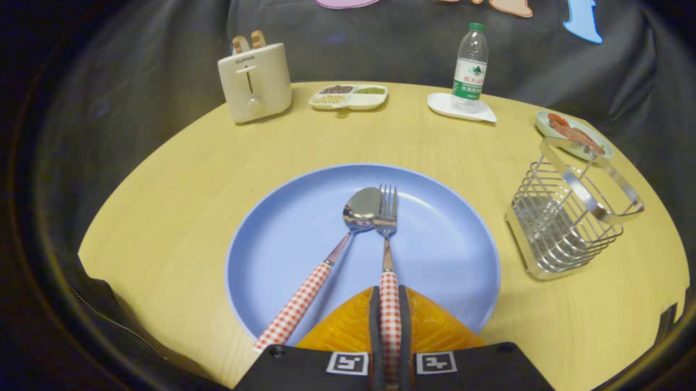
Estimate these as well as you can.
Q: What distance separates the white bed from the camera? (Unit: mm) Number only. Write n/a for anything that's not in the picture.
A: n/a
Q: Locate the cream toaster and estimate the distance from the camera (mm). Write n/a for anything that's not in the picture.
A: <255, 81>, 364 mm
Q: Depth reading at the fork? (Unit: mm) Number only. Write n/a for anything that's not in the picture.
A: 195
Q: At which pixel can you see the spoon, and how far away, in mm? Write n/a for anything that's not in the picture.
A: <329, 265>, 166 mm
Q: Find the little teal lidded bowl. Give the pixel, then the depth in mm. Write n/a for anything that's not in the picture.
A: n/a
